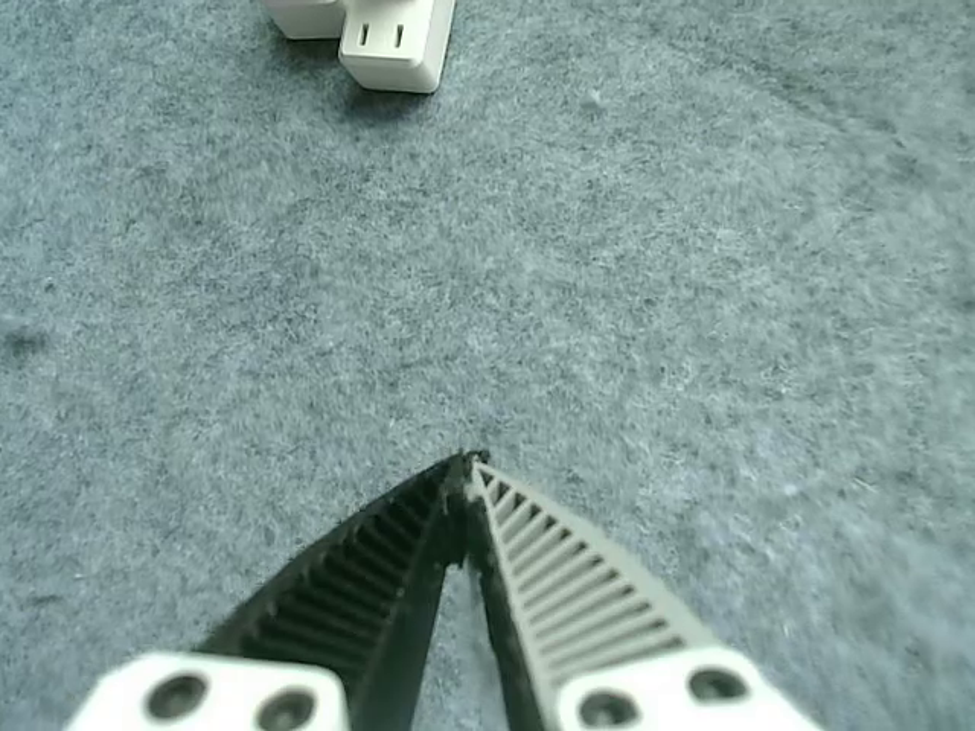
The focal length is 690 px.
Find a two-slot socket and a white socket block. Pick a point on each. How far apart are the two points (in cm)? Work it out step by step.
Two-slot socket: pixel (363, 31), depth ≈ 21.7 cm
White socket block: pixel (393, 38), depth ≈ 21.3 cm
Gap across the image ≈ 1.1 cm
Depth gap = 21.7 - 21.3 = 0.4 cm
Distance = √(gap across the image² + depth gap²) = √(1.1² + 0.4²) = 1.2 cm
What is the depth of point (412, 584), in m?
0.102
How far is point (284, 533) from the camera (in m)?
0.199
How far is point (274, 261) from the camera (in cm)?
22.4
